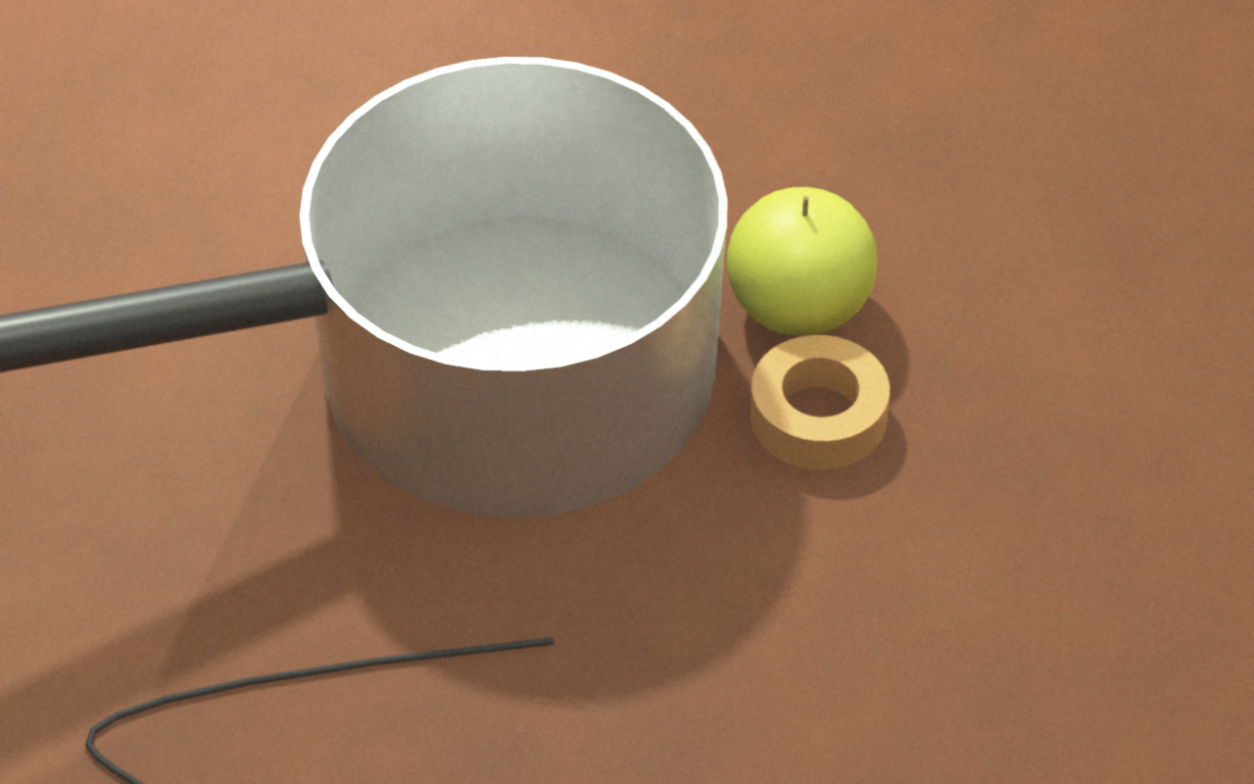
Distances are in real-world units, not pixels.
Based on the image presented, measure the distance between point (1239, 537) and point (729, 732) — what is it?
8.98 inches

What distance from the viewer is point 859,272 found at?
54.30 inches

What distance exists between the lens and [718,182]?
52.69 inches

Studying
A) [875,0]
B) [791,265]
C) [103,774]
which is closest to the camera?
[103,774]

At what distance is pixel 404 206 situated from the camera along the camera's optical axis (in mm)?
1420

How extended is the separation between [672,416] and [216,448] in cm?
19.0

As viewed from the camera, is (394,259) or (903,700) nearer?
(903,700)

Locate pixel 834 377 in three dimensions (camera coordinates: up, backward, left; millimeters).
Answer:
(6, -1387, -86)

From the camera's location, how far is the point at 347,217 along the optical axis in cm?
138.9

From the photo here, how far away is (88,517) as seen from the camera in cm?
134.9

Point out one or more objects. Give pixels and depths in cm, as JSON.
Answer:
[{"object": "pot", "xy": [485, 270], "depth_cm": 143.0}]

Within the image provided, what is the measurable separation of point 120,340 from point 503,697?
0.202 metres

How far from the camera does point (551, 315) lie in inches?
55.67

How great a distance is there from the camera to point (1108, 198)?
1463mm

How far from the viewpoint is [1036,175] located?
1.472 m

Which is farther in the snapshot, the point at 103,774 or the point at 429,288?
the point at 429,288

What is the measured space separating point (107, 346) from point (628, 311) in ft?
0.801

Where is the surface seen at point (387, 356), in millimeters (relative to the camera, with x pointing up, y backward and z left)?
(14, -1292, 93)
